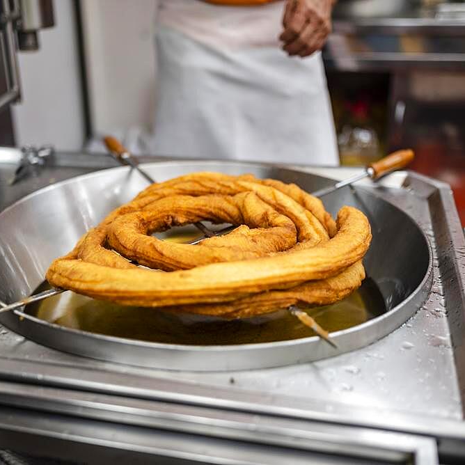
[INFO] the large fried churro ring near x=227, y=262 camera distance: 1.006 metres.
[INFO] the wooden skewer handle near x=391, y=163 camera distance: 1.362 metres.
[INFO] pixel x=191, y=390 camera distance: 0.918 metres.
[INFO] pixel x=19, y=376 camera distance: 0.943 metres.
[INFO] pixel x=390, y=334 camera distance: 1.011 metres.
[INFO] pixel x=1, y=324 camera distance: 1.035 metres.
